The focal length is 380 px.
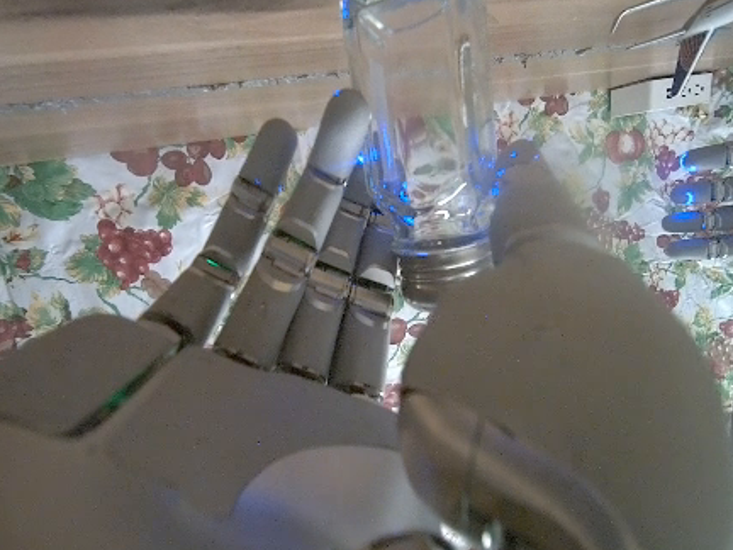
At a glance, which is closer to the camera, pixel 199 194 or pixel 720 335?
pixel 199 194

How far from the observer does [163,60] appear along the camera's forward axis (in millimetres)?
187

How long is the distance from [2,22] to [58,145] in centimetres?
27.5

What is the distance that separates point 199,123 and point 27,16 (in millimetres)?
243

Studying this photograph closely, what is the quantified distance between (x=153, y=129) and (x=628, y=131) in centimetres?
76.1

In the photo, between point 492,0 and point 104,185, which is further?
point 104,185

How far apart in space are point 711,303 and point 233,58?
3.218 ft

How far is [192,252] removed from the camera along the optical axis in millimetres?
500

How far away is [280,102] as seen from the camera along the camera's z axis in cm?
33.0

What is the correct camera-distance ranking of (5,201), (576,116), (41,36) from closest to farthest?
(41,36) < (5,201) < (576,116)

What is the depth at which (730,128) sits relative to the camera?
75.1 centimetres

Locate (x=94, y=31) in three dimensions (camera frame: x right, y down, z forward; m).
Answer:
(-0.107, -0.088, 0.144)

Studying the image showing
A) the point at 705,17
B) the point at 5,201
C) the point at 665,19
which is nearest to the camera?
the point at 705,17

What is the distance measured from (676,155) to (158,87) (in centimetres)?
87.5

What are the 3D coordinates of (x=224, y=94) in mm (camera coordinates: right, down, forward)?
(-101, -119, 267)

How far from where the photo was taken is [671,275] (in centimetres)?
76.5

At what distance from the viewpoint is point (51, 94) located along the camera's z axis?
205mm

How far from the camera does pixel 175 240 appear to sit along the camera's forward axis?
19.37 inches

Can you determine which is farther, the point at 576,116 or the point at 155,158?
the point at 576,116

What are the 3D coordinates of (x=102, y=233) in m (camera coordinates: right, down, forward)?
(-0.335, -0.049, 0.466)

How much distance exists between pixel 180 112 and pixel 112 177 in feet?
0.747

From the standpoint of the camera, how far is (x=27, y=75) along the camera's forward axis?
0.175 meters

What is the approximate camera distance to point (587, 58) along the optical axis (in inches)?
14.51
